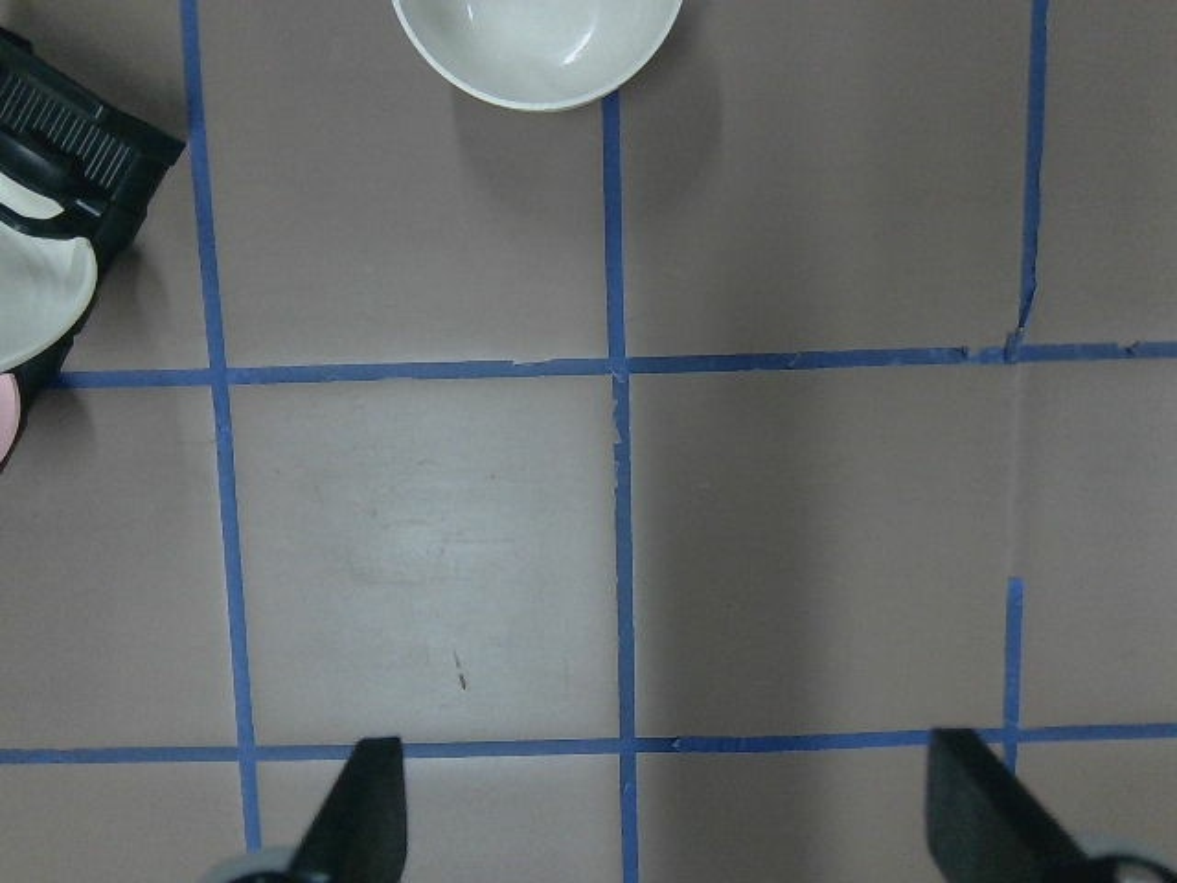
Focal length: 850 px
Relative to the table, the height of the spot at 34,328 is 5.9 centimetres.
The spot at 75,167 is 2.6 centimetres above the table.
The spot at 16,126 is 2.5 centimetres above the table.
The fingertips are 35.8 centimetres off the table.
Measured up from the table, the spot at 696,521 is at 0.0 centimetres.
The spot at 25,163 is 3.1 centimetres above the table.
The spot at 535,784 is 0.0 centimetres above the table.
